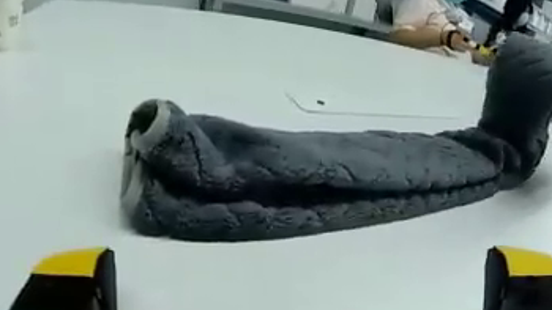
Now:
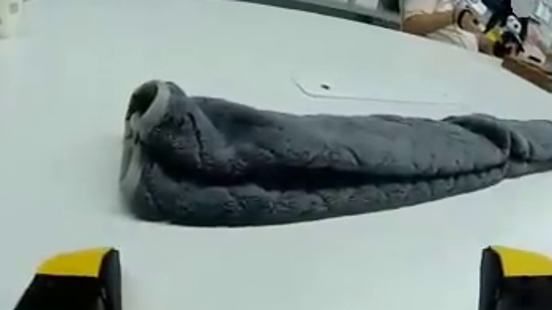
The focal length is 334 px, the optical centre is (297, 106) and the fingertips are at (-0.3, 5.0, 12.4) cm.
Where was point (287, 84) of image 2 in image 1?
[283, 100]
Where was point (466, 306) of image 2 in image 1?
out of view
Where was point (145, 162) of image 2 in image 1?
[146, 180]
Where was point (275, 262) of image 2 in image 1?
[273, 275]
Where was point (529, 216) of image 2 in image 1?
[525, 227]
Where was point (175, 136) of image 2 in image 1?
[175, 154]
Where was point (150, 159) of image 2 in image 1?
[151, 177]
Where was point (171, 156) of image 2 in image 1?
[171, 174]
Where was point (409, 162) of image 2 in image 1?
[403, 178]
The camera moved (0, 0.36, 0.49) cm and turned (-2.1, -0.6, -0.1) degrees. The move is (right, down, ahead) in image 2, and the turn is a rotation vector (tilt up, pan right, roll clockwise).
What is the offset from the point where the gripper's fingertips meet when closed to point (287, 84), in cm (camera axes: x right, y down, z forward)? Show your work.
Same point in image 1: (283, 100)
Lens distortion: small
With the camera's turn undone = (283, 100) rotated by (2.1, 0.6, 0.1) degrees = (287, 88)
Disparity in y = 88 − 84 = 4 px, too small to triangulate
Estimated depth ≈ 38.2 cm
Right of the camera = (x − centre x) × depth ÷ focal length = (287 − 297) × 38.2 ÷ 334 = -1.1 cm
Down from the camera = (y − centre y) × depth ÷ focal length = (84 − 106) × 38.2 ÷ 334 = -2.5 cm
Offset = (right, down, depth) − fingertips = (-1.1, -2.5, 38.2) − (-0.3, 5.0, 12.4) = (-0.8, -7.5, 25.8) cm
Between the fingers? no
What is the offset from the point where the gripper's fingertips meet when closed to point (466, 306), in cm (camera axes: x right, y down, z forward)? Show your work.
Same point in image 1: out of view, so can't triangulate
Estimated depth ≈ 13.8 cm
Right of the camera ≈ 9.1 cm
Down from the camera ≈ 10.7 cm
Offset = (right, down, depth) − fingertips = (9.1, 10.7, 13.8) − (-0.3, 5.0, 12.4) = (9.4, 5.7, 1.4) cm
Between the fingers? no
